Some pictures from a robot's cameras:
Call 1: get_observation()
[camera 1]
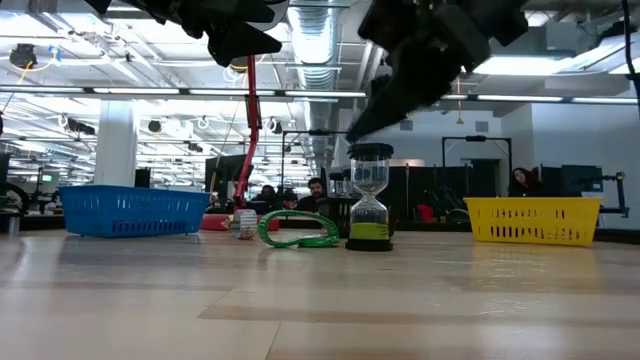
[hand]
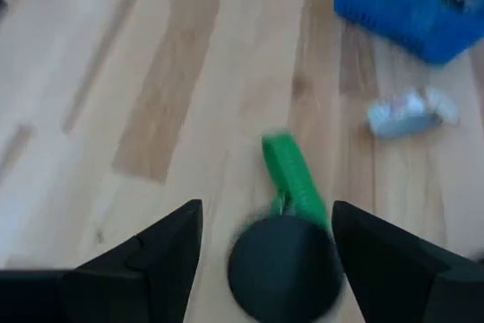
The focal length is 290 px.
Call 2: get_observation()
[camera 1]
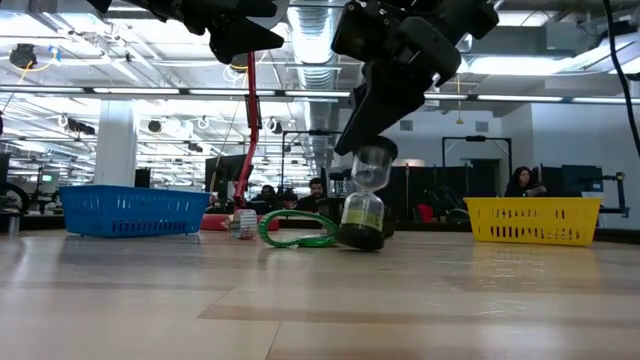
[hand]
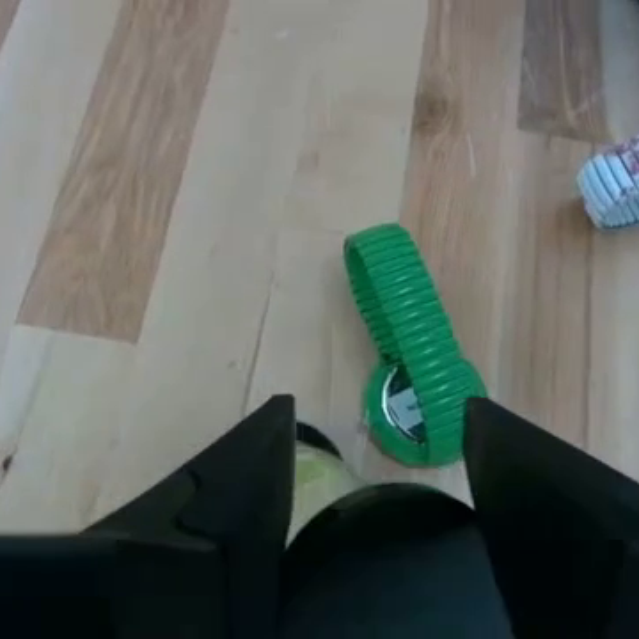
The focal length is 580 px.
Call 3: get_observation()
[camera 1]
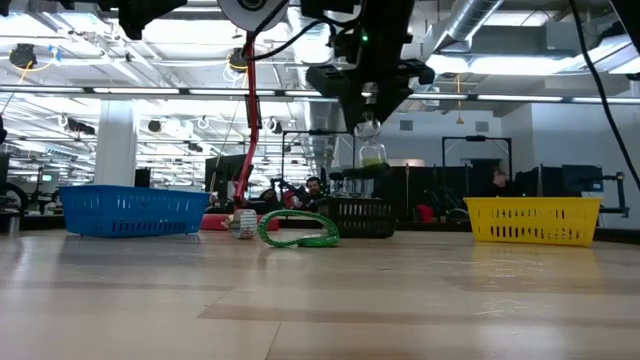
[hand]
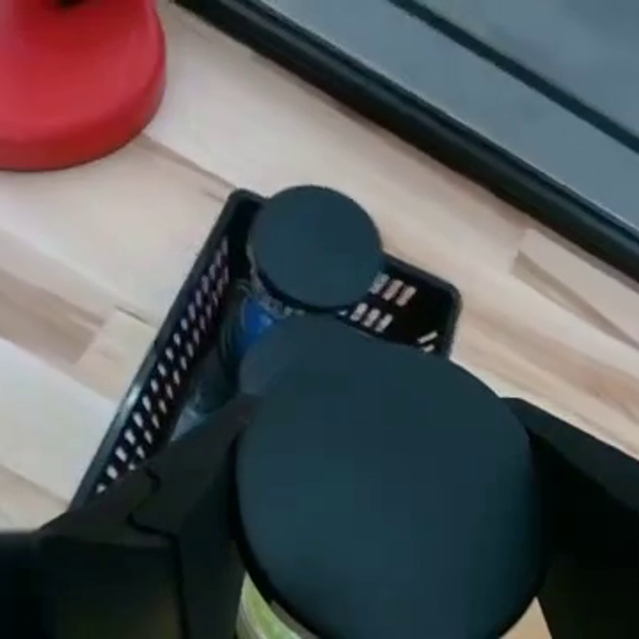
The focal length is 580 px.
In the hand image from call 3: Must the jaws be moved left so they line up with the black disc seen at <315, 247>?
Yes
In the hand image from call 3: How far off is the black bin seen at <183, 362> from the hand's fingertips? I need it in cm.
14.9 cm
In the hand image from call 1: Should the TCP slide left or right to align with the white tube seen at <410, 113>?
Right
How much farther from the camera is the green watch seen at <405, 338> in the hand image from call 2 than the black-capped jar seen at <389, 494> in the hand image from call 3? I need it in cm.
10.1 cm
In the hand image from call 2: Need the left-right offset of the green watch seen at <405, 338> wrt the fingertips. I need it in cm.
Right: 1.4 cm
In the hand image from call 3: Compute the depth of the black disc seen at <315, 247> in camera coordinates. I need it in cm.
19.1 cm
